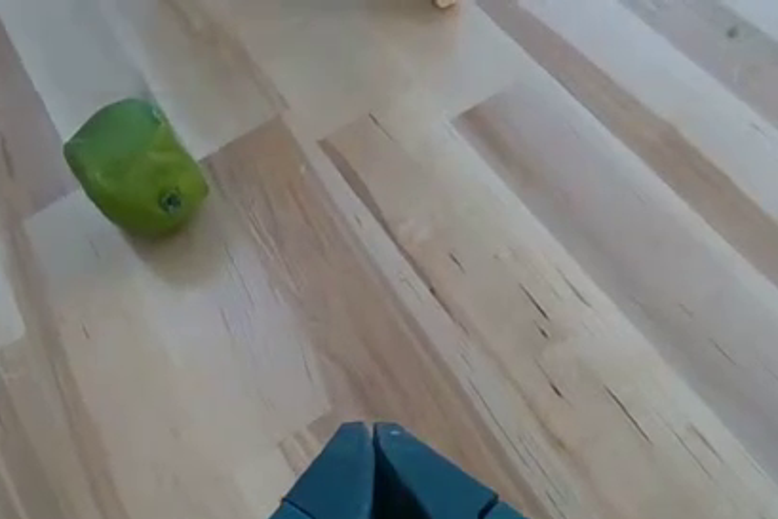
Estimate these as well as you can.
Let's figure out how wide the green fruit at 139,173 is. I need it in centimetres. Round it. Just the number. 3
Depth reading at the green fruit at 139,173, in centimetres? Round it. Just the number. 20
